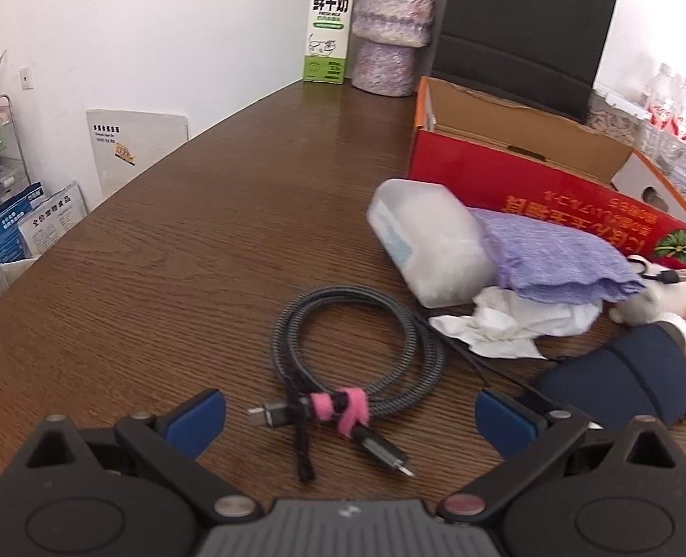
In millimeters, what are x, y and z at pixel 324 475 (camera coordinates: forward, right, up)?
(164, -9, -90)

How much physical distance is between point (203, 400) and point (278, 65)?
801mm

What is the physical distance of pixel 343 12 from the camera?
0.56 metres

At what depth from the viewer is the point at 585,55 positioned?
444mm

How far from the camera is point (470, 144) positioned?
29.2cm

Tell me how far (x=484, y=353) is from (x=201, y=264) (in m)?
0.19

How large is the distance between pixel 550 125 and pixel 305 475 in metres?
0.52

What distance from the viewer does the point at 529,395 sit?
0.590ft

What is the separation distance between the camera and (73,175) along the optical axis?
1.16 m

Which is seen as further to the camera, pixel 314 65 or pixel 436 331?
pixel 314 65

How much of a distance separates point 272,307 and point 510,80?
1.760ft

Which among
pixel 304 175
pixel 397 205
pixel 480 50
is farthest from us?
pixel 480 50

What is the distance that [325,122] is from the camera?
1.599ft

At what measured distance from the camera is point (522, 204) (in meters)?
0.31

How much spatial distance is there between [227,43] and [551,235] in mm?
809

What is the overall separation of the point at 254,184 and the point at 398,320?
0.658 feet

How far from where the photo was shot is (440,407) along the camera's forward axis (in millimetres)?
196

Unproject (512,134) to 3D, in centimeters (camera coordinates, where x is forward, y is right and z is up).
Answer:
(48.6, 23.4, 20.3)

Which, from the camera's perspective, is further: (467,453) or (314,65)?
(314,65)

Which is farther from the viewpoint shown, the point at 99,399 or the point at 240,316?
the point at 240,316

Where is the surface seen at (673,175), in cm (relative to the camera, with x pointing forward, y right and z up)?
(47.3, 55.8, 18.3)

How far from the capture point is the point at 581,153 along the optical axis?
1.540 feet

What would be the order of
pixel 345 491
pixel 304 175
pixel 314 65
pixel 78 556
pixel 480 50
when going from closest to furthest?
pixel 78 556, pixel 345 491, pixel 304 175, pixel 480 50, pixel 314 65
